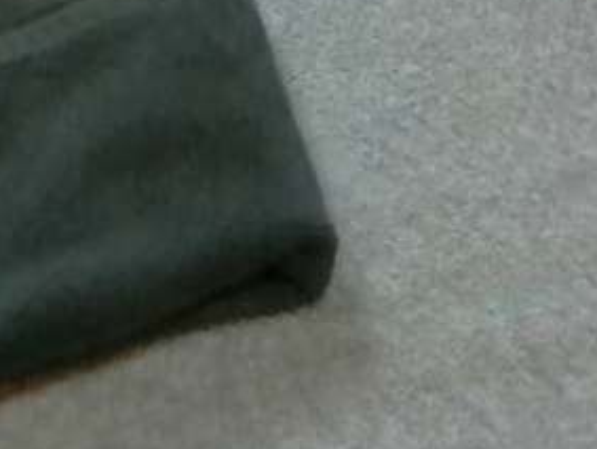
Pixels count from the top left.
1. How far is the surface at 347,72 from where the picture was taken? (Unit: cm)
43.8 centimetres from the camera.
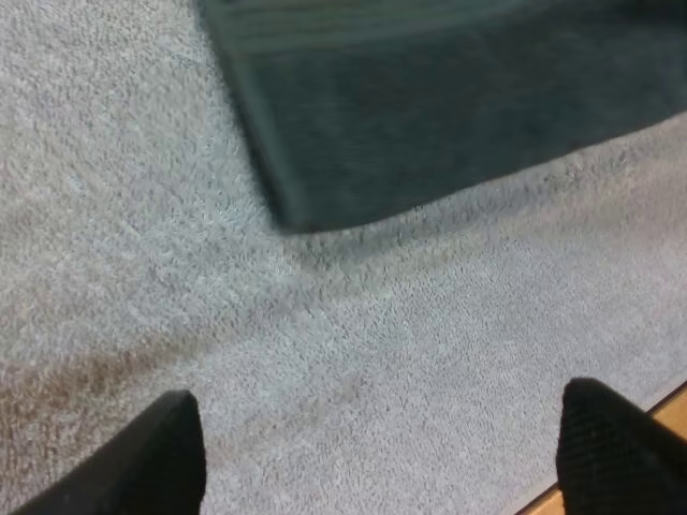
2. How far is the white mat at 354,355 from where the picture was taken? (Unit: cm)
30.0 centimetres from the camera.
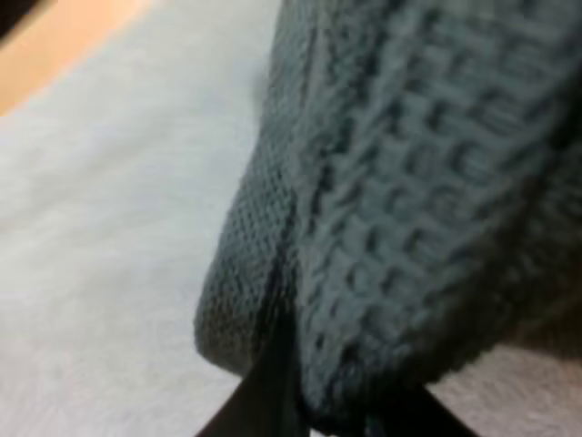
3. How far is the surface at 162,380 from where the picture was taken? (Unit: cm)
31.4 centimetres from the camera.
